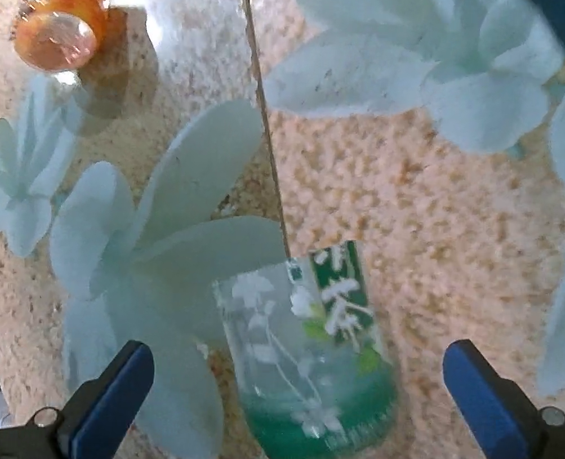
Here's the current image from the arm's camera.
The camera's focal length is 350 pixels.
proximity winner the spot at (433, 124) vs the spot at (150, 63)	the spot at (433, 124)
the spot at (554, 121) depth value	13.0 cm
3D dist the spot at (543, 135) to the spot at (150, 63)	22.1 cm
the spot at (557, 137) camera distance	13.0 cm
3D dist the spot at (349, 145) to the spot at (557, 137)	11.1 cm
